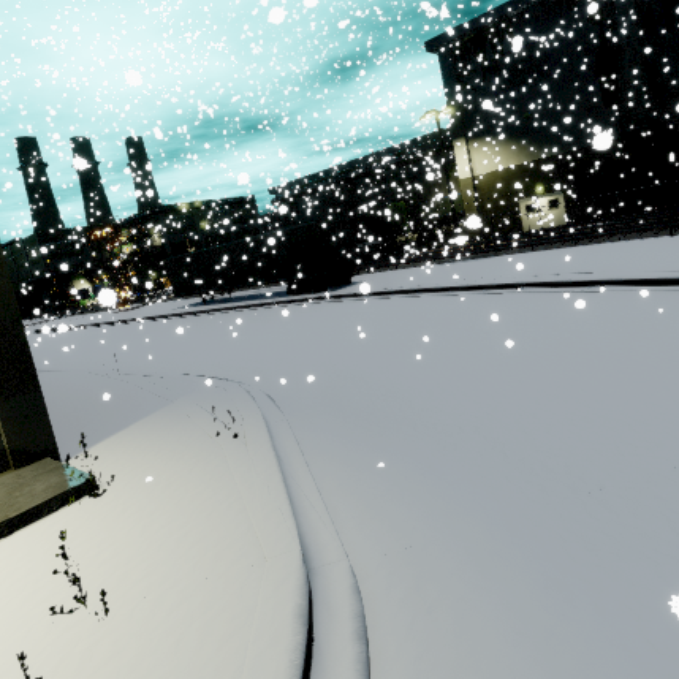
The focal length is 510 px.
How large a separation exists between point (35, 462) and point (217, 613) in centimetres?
530

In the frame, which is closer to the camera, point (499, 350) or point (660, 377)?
point (660, 377)

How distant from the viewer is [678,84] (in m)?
31.6

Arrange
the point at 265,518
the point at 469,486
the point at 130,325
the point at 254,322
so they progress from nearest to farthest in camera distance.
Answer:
the point at 265,518 → the point at 469,486 → the point at 254,322 → the point at 130,325

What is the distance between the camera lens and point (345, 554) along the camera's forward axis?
4.88 meters

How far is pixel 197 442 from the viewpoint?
7862mm

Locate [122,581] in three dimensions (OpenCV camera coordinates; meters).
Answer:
(-2.02, 2.23, 4.64)

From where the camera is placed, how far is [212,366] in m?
14.6

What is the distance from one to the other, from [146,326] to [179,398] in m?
21.1

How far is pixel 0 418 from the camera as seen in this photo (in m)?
7.33

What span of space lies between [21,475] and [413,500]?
18.9ft

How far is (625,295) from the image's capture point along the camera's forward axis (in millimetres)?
13428

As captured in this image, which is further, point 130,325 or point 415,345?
point 130,325

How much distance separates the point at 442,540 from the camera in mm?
4969

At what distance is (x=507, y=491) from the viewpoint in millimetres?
5609

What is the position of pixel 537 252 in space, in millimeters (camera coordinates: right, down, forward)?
(9442, -4304, 25658)

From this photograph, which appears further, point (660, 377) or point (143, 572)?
point (660, 377)

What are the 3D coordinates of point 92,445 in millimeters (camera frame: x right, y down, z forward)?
(-4382, 1868, 8631)

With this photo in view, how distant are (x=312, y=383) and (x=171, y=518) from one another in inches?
215

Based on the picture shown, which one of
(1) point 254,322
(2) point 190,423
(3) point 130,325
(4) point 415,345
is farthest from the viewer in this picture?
(3) point 130,325

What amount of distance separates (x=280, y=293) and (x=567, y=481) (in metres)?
25.9

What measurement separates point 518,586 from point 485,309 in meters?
11.5

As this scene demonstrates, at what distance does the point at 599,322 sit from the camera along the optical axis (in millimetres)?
11448
